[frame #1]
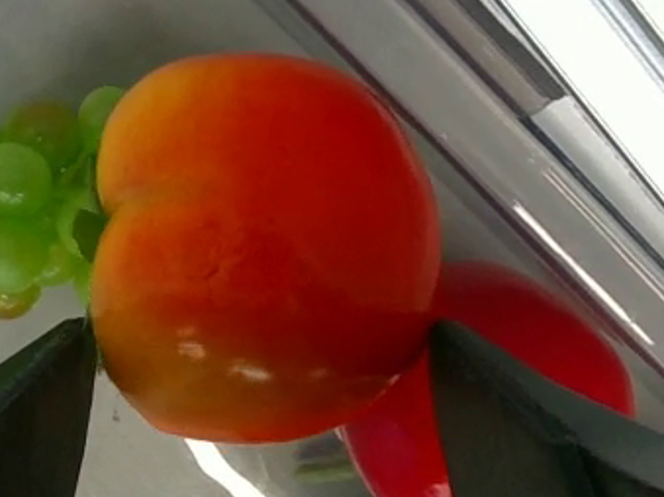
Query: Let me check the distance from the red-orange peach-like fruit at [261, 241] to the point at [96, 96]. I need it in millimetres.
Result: 103
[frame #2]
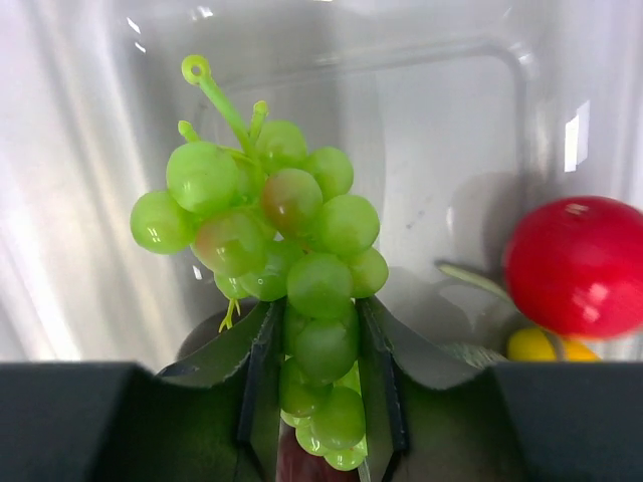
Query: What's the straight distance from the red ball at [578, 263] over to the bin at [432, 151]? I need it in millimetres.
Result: 93
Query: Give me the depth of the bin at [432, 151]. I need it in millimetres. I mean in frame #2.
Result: 221
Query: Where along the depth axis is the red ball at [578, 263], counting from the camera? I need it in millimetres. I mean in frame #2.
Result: 188
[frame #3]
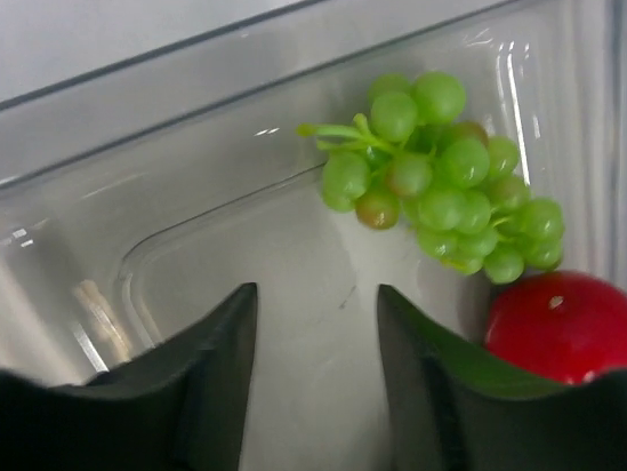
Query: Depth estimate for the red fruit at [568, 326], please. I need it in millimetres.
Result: 204
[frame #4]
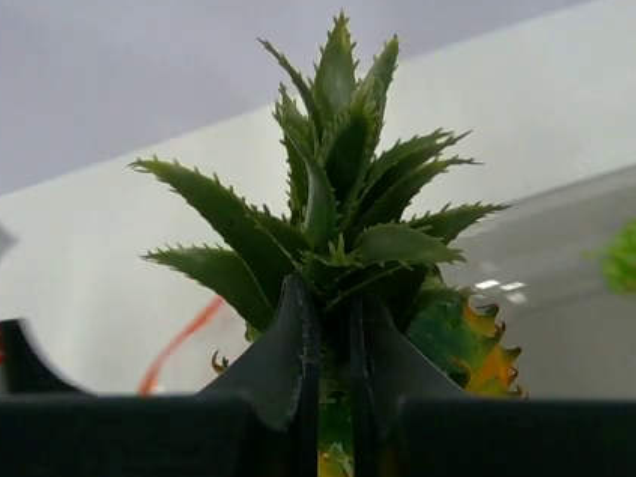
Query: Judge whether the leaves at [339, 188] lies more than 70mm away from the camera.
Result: yes
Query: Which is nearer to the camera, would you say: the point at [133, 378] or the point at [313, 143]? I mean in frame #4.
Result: point at [313, 143]
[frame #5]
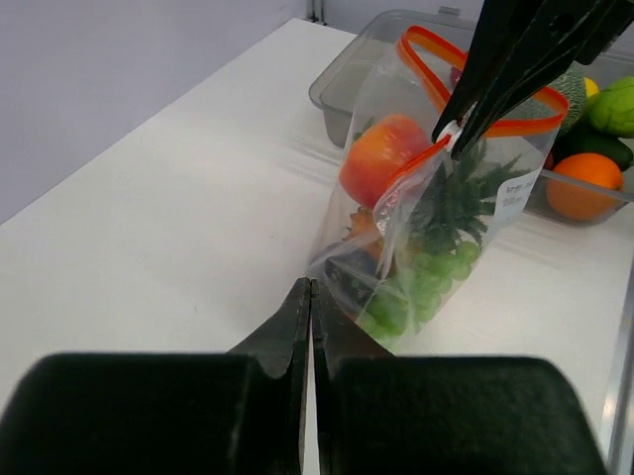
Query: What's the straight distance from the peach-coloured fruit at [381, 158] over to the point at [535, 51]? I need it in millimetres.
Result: 140
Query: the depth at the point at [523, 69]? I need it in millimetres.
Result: 175
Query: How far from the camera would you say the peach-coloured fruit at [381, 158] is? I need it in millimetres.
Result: 299
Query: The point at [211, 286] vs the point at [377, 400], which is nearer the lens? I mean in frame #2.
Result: point at [377, 400]
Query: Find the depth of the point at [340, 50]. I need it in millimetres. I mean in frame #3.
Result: 188
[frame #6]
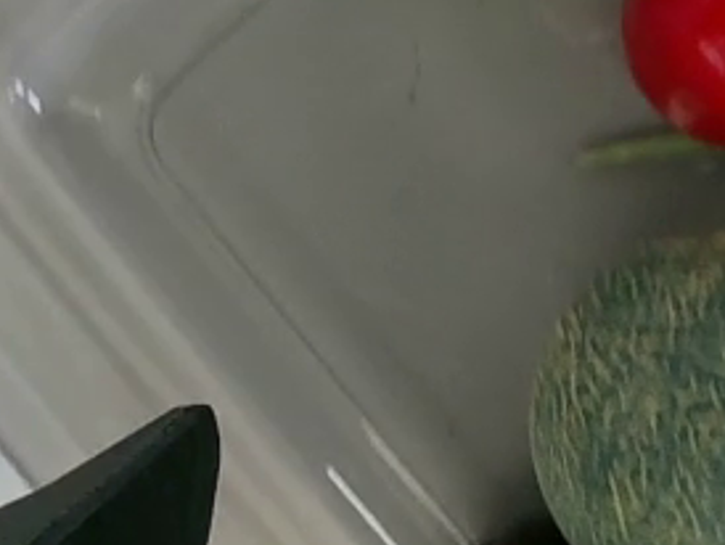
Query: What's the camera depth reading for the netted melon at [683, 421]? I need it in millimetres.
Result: 244
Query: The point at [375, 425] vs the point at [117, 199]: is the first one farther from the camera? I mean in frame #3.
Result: yes
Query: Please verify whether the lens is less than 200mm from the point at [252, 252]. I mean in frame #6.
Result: no
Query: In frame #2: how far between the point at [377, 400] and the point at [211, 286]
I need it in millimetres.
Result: 164
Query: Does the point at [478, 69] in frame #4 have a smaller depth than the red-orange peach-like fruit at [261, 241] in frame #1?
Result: no
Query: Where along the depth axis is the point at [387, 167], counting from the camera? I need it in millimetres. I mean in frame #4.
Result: 136
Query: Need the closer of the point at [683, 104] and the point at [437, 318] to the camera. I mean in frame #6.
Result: point at [683, 104]
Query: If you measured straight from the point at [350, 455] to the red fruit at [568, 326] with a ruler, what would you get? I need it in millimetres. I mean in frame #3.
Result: 142
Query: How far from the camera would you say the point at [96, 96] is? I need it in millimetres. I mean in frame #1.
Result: 201
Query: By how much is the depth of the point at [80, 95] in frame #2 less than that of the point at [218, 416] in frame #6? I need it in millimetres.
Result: 210
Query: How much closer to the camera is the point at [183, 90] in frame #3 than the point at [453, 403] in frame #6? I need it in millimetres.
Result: 202
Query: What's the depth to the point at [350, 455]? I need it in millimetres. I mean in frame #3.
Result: 261
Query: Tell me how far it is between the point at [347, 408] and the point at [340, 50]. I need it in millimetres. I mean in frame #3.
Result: 185
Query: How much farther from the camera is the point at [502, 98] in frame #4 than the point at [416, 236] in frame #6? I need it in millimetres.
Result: 265
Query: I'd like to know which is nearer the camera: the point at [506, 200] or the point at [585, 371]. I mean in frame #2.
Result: point at [585, 371]
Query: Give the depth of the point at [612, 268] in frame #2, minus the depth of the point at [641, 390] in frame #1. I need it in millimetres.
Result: -79
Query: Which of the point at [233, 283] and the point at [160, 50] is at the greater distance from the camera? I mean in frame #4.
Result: point at [160, 50]
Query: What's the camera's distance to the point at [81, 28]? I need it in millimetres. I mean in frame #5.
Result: 487
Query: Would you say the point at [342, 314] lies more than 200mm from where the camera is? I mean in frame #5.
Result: no
